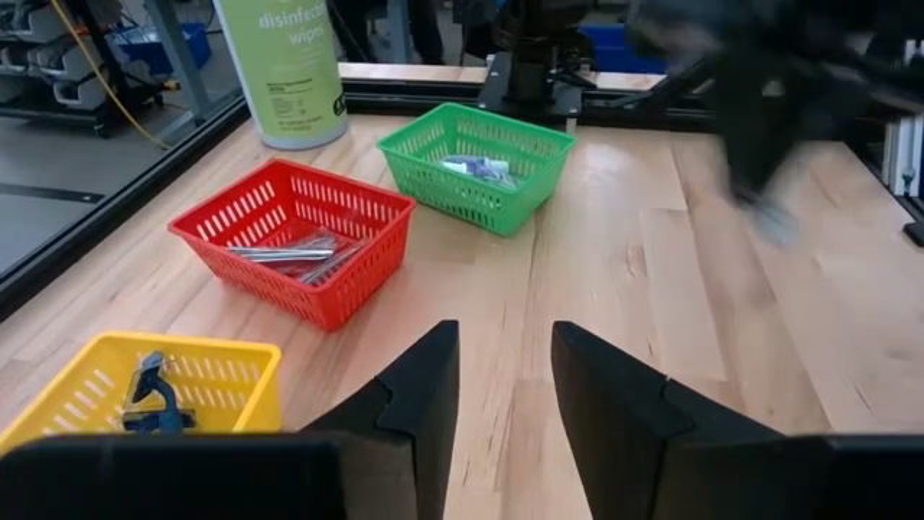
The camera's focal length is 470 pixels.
Was the camera aimed too far right to have the yellow bin at (220, 374) centred?
[A] no
[B] yes
[B] yes

Would turning the camera right swing it away from or toward the blue bin at (146, 51)?
[A] toward
[B] away from
[B] away from

